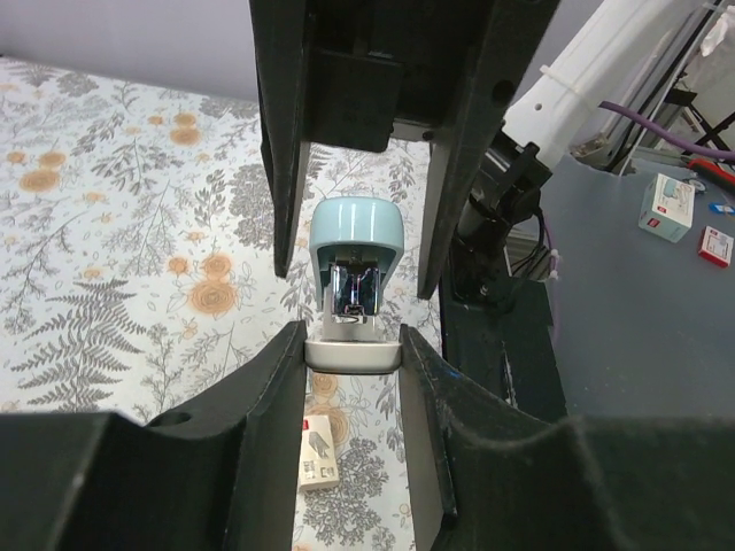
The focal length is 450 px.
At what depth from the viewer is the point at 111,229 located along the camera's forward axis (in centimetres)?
48.4

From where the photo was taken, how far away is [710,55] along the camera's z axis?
3.925 ft

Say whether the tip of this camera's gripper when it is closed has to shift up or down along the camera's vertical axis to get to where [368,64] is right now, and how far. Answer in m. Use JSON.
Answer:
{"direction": "up", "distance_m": 0.101}

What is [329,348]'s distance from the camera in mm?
126

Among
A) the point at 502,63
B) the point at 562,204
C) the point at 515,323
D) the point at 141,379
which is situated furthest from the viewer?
the point at 562,204

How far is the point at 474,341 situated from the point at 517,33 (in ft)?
1.17

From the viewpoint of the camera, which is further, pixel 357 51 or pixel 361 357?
pixel 357 51

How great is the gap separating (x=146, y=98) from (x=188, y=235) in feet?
0.96

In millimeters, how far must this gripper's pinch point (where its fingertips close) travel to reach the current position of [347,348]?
23

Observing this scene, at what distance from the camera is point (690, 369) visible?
0.49 m

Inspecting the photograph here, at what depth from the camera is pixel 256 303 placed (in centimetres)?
45.3

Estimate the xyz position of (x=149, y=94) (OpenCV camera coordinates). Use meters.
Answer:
(-0.309, -0.274, 0.660)

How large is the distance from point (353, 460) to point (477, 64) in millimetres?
313

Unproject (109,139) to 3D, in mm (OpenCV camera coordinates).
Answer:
(-324, -182, 580)

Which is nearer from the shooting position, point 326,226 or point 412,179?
point 326,226

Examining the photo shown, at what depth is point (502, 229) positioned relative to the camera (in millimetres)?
514

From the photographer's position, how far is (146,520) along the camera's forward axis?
0.04 metres

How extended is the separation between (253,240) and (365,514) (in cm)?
30.4

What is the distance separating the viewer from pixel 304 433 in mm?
358

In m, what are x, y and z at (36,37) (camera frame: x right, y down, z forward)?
(-0.494, -0.371, 0.682)

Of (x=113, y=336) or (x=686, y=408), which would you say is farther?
(x=686, y=408)

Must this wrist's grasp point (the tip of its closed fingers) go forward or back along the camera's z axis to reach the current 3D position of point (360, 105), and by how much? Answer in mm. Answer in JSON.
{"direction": "forward", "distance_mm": 38}

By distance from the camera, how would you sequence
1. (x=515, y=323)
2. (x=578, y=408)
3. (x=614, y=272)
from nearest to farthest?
1. (x=578, y=408)
2. (x=515, y=323)
3. (x=614, y=272)

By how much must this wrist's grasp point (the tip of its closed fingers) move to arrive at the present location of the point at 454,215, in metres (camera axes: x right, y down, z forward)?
(0.037, -0.042, 0.019)

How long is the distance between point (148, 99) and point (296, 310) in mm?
429

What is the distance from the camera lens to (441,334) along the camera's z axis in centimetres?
46.7

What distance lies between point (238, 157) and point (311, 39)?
46.9cm
